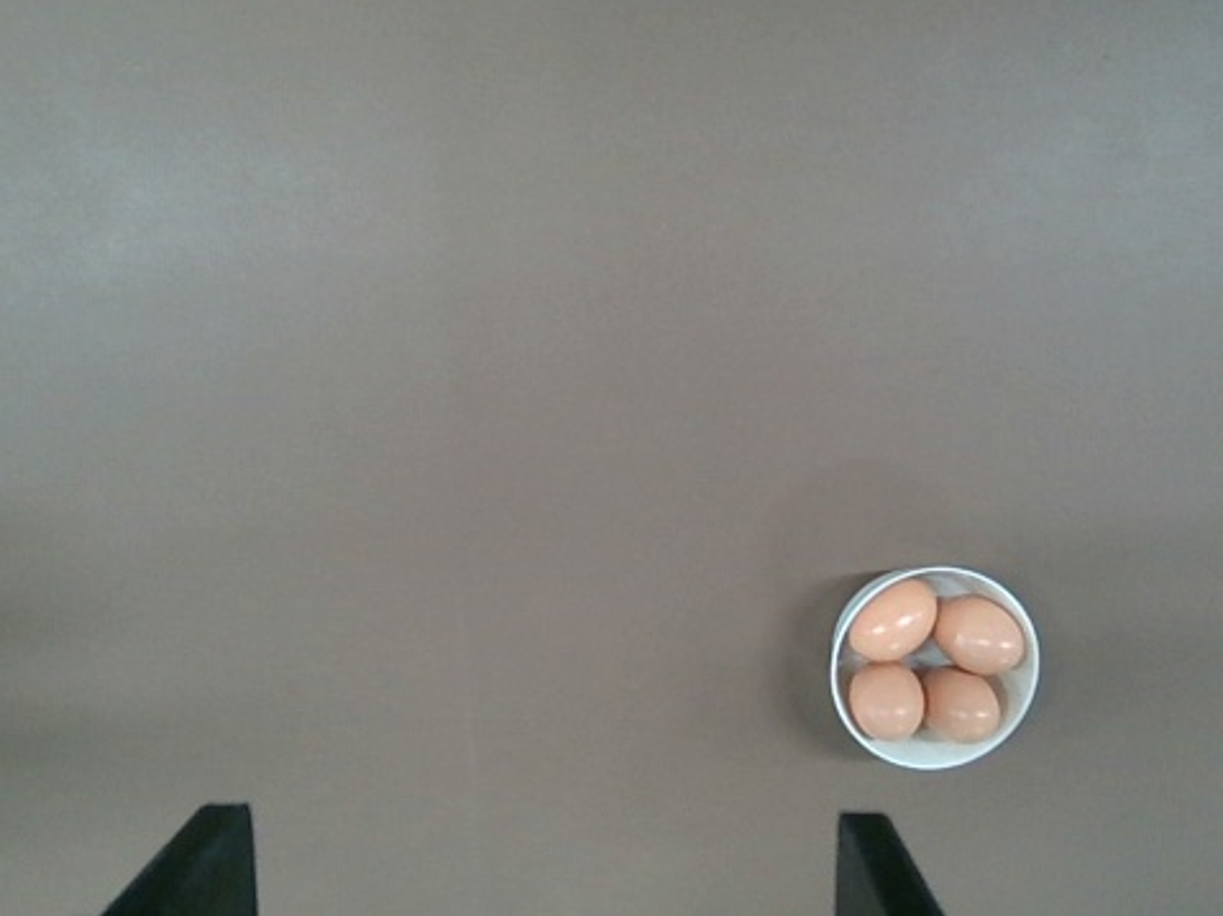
Could the robot's hand more easily wrap fully around the smooth orange-tan egg @ (889, 628) than around the white bowl @ (924, 750)?
yes

Which one could be packed into the other's tight-fitting case, the smooth orange-tan egg @ (889, 628) or the white bowl @ (924, 750)?
the smooth orange-tan egg

